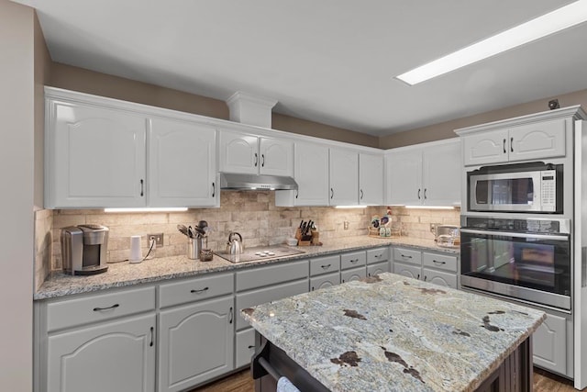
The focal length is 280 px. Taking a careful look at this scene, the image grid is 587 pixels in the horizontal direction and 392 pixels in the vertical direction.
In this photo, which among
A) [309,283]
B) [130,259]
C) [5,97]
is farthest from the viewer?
[309,283]

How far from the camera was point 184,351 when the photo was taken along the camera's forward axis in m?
2.09

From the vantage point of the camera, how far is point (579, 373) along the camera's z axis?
7.23ft

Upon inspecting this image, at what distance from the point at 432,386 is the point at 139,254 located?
2291 mm

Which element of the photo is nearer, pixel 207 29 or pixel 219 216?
pixel 207 29

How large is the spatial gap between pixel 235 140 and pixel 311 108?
106 cm

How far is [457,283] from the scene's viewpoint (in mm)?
3035

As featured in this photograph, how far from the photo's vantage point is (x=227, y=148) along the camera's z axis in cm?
263

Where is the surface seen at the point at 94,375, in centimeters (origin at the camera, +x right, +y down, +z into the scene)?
(-128, 115, 178)

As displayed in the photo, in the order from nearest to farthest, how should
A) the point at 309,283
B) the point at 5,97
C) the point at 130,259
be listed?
1. the point at 5,97
2. the point at 130,259
3. the point at 309,283

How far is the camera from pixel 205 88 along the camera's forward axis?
2.65m

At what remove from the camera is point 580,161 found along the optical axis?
7.21 ft

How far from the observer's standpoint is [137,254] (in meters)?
2.32

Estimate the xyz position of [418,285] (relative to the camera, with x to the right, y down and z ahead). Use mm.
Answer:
(813, 578, 1800)

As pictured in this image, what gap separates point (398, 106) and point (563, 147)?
1482mm

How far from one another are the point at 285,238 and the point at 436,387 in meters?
2.69

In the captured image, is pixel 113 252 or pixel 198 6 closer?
pixel 198 6

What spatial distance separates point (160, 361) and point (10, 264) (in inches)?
43.9

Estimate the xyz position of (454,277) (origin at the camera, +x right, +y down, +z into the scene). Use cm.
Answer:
(178, 90, 306)

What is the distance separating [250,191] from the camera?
3182mm

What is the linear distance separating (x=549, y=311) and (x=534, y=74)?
6.57 feet

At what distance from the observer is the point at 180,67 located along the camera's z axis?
7.36 feet

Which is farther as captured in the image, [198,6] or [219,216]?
[219,216]
